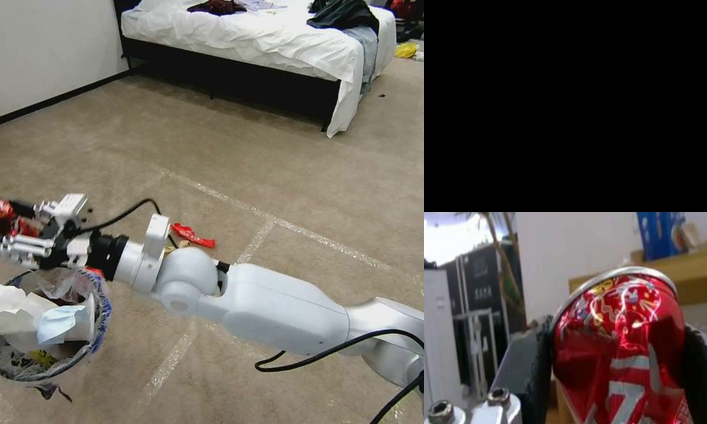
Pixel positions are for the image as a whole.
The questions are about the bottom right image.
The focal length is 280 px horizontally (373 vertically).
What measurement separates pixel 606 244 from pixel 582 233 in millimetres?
248

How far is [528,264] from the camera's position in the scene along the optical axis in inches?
109.68

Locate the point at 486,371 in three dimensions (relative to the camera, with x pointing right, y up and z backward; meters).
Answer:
(-0.883, -0.460, -3.191)

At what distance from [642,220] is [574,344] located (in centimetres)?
169.2

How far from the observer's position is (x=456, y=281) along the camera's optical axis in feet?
13.15

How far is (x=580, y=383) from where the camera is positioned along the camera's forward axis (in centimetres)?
11.2

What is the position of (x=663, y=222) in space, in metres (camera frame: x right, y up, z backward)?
(0.567, 0.413, -1.575)

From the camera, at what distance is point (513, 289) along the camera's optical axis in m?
3.38

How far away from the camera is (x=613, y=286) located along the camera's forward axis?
0.11 m

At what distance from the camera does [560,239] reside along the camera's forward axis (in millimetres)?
2525

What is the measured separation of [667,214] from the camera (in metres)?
1.57

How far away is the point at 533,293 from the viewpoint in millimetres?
2774

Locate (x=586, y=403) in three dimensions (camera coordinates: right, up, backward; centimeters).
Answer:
(0.9, -2.7, -11.2)

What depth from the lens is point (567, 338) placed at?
4.48 inches
